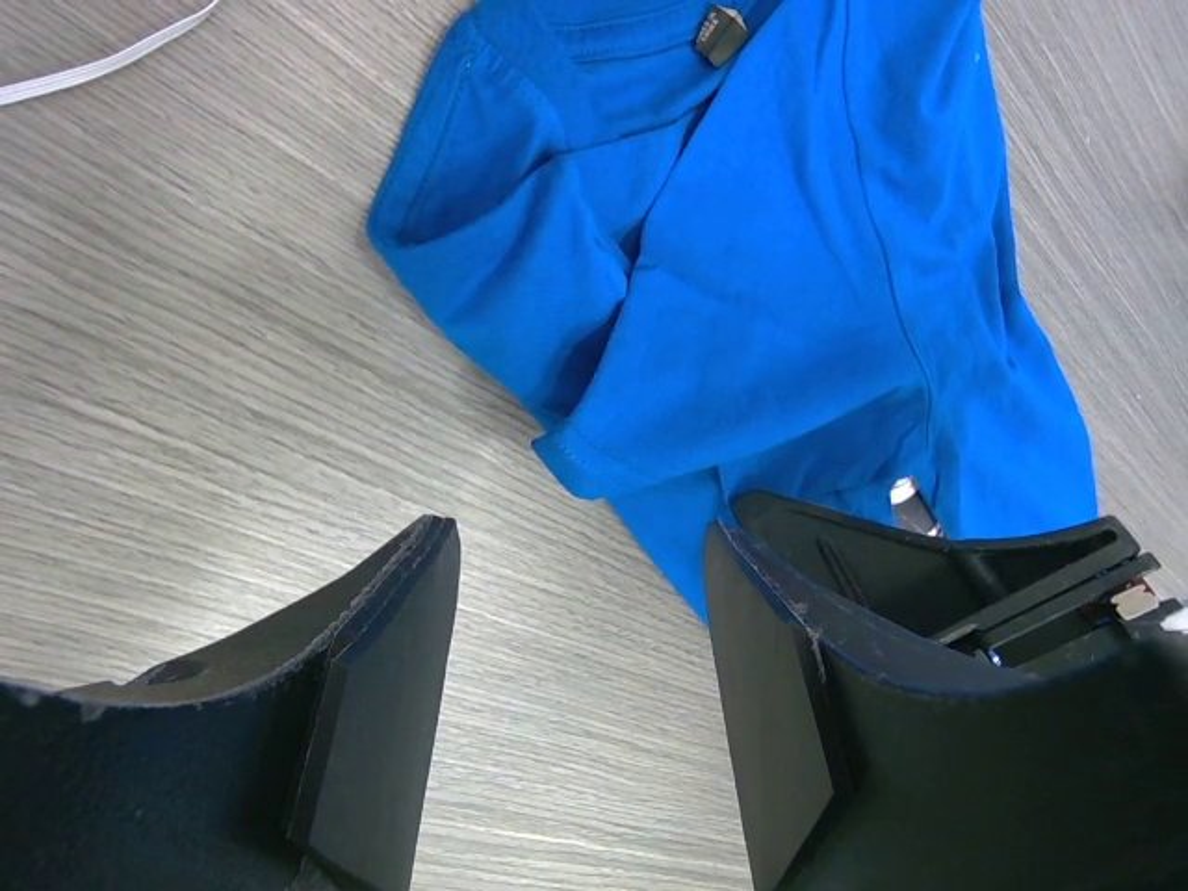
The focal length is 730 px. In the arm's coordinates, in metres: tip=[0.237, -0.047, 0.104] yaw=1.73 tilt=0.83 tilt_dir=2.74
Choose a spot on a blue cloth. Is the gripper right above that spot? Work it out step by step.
Blue cloth: pixel (736, 277)
Where the gripper would land: (431, 455)
Error right in the image: about 0.105 m
Error up in the image: about 0.056 m
Image right, in the arm's axes = (cos(yaw), sin(yaw)) = (cos(1.73), sin(1.73)) = (-0.159, 0.987)
Image up, in the arm's axes = (-sin(yaw), cos(yaw)) = (-0.987, -0.159)
Move = error right * image right + error up * image up = 0.105 * (-0.159, 0.987) + 0.056 * (-0.987, -0.159) = (-0.072, 0.095) m
New position = tip + move = (0.237, -0.047) + (-0.072, 0.095) = (0.165, 0.048) m
Distance to move = sqrt((-0.072)^2 + 0.095^2) = 0.119 m
Lined up (within 0.02 m)? 0.119 >= 0.02, so no
